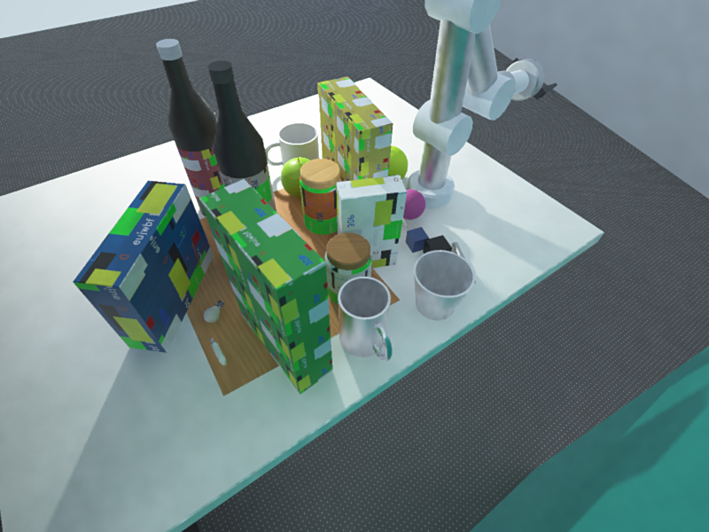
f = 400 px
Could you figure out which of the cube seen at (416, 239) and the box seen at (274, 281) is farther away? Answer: I'd go with the cube.
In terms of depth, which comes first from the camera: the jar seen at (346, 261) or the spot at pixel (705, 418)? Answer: The spot at pixel (705, 418), by the look of it.
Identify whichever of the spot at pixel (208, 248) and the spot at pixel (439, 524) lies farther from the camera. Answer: My answer is the spot at pixel (439, 524).
